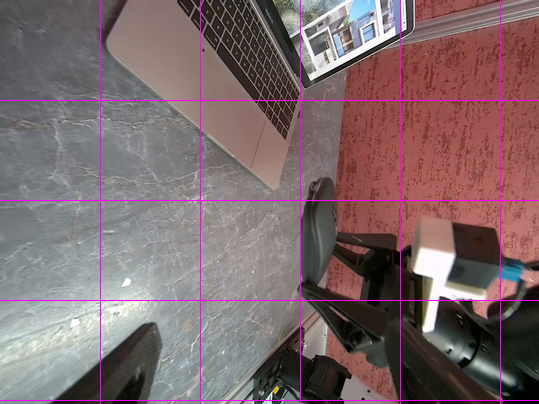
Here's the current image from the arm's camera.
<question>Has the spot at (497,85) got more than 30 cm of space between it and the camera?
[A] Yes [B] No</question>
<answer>A</answer>
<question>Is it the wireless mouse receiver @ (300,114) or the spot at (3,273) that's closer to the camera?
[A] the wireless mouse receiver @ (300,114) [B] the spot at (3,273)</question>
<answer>B</answer>
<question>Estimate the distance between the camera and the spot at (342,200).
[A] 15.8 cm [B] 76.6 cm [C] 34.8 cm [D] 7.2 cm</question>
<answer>B</answer>
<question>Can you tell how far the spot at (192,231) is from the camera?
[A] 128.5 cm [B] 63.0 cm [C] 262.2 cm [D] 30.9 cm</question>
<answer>D</answer>
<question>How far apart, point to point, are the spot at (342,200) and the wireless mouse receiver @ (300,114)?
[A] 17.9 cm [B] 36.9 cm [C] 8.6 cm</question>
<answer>B</answer>
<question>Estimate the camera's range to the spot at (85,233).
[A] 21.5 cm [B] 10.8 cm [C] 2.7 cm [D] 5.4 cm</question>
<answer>A</answer>
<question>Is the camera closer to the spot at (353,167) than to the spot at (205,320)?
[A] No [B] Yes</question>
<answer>A</answer>
